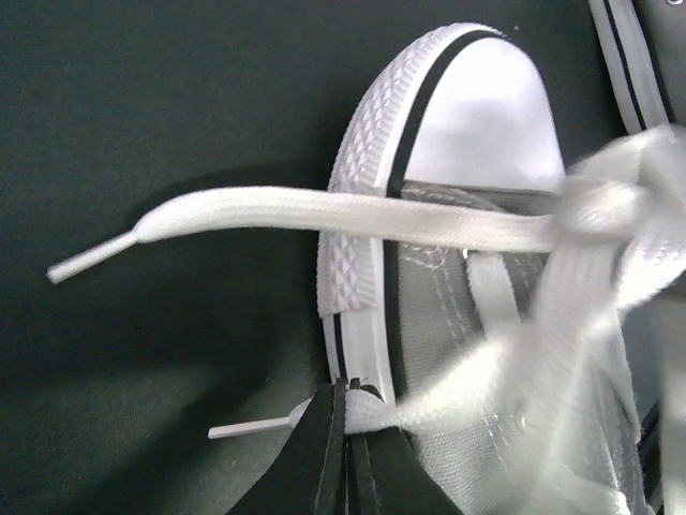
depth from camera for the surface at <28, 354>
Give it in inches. 3.2in.
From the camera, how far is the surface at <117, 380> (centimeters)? That's 9.0cm.
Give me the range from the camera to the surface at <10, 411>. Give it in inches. Around 3.1in.
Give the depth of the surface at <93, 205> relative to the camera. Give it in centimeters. I'd say 9.1cm.
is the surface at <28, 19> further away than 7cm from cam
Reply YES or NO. YES
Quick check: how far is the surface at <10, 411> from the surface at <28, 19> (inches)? Approximately 3.1in.
